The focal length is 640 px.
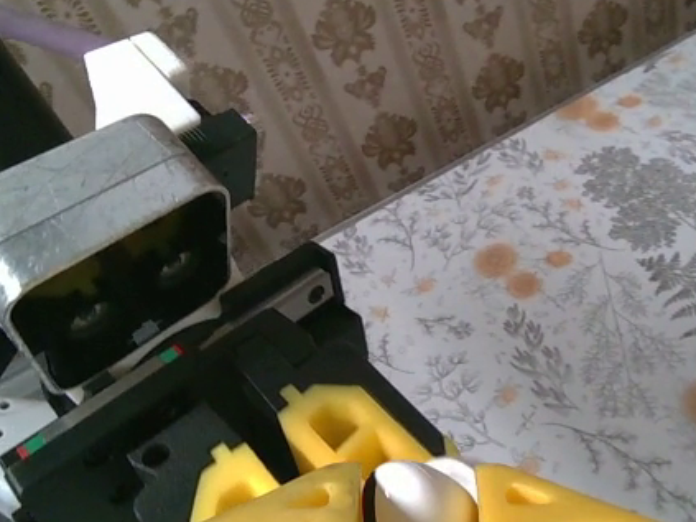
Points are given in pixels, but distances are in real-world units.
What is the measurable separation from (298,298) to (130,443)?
0.187ft

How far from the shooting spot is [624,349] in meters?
0.457

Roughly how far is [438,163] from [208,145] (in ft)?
2.127

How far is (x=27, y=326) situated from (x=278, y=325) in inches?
2.63

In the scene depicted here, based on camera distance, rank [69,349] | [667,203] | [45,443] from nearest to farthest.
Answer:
[69,349] < [45,443] < [667,203]

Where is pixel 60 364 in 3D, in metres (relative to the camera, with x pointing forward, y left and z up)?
(0.126, 0.054, -0.019)

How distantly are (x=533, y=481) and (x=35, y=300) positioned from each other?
0.263ft

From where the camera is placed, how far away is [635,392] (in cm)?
43.2

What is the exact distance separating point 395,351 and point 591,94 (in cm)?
36.3

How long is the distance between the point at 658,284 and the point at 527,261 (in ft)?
0.367

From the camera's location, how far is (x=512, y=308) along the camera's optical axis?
52.2cm

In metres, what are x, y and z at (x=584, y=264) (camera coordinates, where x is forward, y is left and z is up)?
(0.523, -0.199, -0.003)

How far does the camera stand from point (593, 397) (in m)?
0.442

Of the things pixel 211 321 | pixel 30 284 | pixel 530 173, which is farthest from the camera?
pixel 530 173

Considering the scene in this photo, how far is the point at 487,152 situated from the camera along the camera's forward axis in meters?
0.670

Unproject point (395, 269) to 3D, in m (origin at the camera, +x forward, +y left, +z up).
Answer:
(0.604, -0.046, -0.008)

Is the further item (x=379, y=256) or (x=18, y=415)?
(x=379, y=256)

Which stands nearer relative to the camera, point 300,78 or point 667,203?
point 667,203

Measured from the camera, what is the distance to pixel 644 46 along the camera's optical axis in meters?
0.751

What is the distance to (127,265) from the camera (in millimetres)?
117

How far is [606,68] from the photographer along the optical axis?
75.3 cm

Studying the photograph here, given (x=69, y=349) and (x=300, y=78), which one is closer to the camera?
(x=69, y=349)

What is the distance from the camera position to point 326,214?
0.751 m
